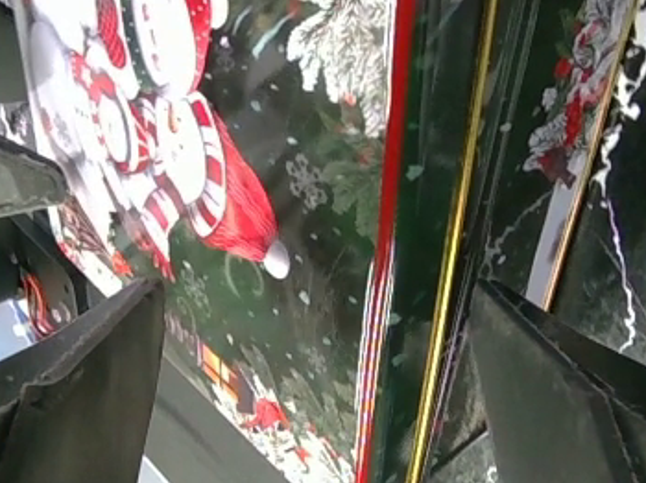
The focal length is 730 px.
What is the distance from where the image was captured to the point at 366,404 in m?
0.15

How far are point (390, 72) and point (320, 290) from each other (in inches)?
2.04

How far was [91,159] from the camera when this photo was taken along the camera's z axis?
0.21 meters

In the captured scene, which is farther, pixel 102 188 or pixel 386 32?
pixel 102 188

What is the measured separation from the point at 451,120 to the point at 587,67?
38 mm

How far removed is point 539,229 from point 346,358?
1.93 inches

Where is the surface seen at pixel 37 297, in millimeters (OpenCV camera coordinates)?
(-199, 39, 505)

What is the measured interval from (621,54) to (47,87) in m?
0.16

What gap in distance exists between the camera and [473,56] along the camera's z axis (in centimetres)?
10.8

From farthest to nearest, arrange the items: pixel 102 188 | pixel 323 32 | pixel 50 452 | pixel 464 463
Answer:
pixel 464 463 → pixel 102 188 → pixel 323 32 → pixel 50 452

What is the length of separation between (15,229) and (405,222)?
1.416 feet

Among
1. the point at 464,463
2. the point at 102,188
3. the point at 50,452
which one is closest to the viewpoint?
the point at 50,452

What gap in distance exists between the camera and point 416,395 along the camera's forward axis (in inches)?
5.90

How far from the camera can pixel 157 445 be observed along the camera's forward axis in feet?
1.47

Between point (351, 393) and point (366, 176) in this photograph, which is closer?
point (366, 176)

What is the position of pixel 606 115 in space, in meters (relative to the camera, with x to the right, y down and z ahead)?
(0.062, -0.028, 0.157)

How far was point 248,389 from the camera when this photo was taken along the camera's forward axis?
18.8cm

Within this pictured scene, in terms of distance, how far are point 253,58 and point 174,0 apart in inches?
1.04

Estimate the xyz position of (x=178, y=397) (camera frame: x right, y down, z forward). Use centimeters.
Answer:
(-7.9, 8.5, 40.1)

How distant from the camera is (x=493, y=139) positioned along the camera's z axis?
0.400ft

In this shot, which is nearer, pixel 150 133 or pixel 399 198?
pixel 399 198

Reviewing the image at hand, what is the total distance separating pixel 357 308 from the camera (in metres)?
0.14

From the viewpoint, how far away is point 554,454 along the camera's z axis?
9.6cm
